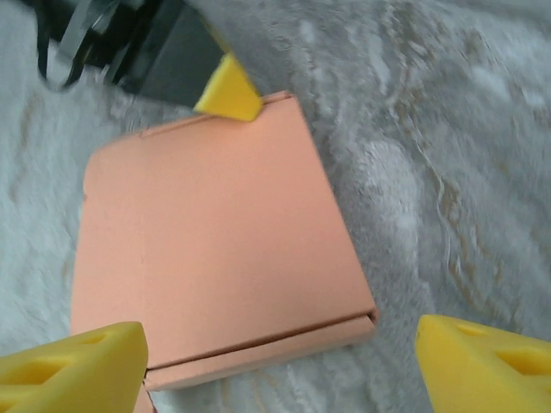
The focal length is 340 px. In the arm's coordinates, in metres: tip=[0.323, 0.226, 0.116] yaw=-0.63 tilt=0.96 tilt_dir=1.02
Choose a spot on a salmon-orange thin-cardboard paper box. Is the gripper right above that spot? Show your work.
Salmon-orange thin-cardboard paper box: pixel (215, 243)
Where the gripper would land: (294, 354)
Gap right in the picture ~ -0.038 m
Gap up in the picture ~ 0.052 m
Picture right, in the arm's axes = (cos(yaw), sin(yaw)) = (cos(-0.63), sin(-0.63)) = (0.808, -0.589)
Picture up, in the arm's axes = (-sin(yaw), cos(yaw)) = (0.589, 0.808)
Move = gap right * picture right + gap up * picture up = -0.038 * (0.808, -0.589) + 0.052 * (0.589, 0.808) = (0.000, 0.064) m
Goal = tip + move = (0.323, 0.226) + (0.000, 0.064) = (0.323, 0.290) m
Length of the move = sqrt(0.000**2 + 0.064**2) = 0.064 m
Lined up (within 0.02 m)? 0.064 >= 0.02, so no
